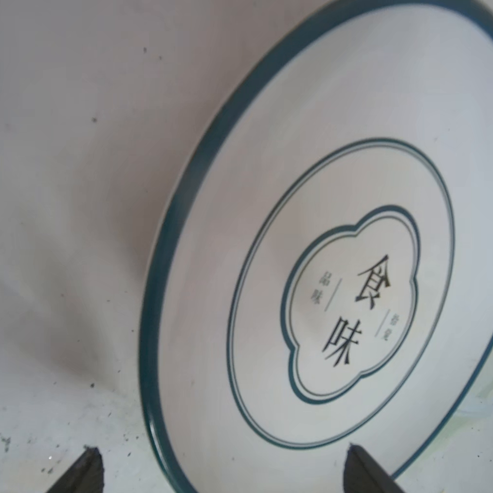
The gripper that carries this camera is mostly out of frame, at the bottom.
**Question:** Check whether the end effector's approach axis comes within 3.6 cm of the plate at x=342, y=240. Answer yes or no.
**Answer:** No

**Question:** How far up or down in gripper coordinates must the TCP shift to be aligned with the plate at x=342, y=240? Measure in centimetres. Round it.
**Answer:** It's 5 cm up in the gripper's frame.

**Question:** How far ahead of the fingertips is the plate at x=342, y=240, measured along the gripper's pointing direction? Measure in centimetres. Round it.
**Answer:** Around 6 cm forward.

